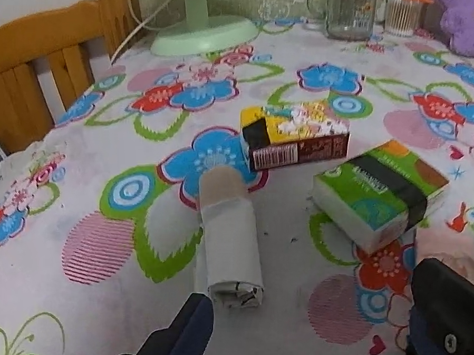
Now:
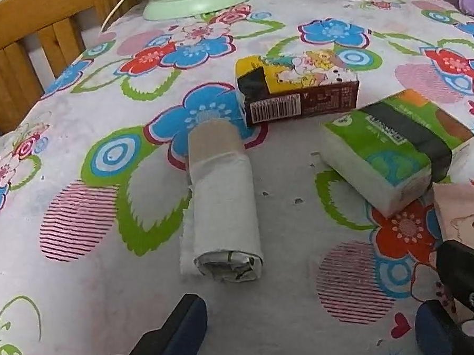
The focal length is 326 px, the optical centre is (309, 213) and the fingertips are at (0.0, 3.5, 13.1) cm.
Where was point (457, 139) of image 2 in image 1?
[433, 186]
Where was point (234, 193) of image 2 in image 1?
[239, 233]
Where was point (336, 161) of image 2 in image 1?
[327, 206]
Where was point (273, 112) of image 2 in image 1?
[273, 160]
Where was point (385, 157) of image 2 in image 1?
[367, 205]
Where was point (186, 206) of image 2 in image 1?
[198, 242]
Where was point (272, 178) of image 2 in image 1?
[272, 220]
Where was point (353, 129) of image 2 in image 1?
[341, 180]
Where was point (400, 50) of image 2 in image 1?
[390, 96]
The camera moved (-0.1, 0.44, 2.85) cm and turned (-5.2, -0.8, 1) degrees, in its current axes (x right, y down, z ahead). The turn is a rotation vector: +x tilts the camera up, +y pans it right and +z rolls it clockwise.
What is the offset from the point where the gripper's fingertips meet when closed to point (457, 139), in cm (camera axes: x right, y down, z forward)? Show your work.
Match in image 1: (433, 186)
Lens distortion: too large to triangulate
Estimated depth: about 15.7 cm
Right of the camera: about 7.9 cm
Down from the camera: about -3.9 cm
From the fingertips = (right, down, depth) - fingertips = (7.9, -3.9, 15.7) - (0.0, 3.5, 13.1) = (7.9, -7.4, 2.6) cm
Would closing now pinch that exact spot? no
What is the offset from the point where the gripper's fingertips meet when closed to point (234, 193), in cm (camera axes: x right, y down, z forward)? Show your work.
Match in image 1: (239, 233)
Lens distortion: small
Without the rotation = (239, 233) rotated by (5.2, 0.8, -1) degrees = (244, 205)
Shift in y = 205 - 193 = 12 px
Pixels from centre = 205 - 213 = -8 px
Depth = (focal length * move down - pixels from centre * move ahead) / shift = (326 * 0.44 - (-8) * 2.85) / 12 = (143.44 - (-22.8)) / 12 = 166.24 / 12 = 13.9 cm
Right of the camera = (x - centre x) * depth / focal length = (234 - 309) * 13.9 / 326 = -3.2 cm
Down from the camera = (y - centre y) * depth / focal length = (193 - 213) * 13.9 / 326 = -0.9 cm
From the fingertips = (right, down, depth) - fingertips = (-3.2, -0.9, 13.9) - (0.0, 3.5, 13.1) = (-3.2, -4.4, 0.8) cm
Would closing now pinch that exact spot? no
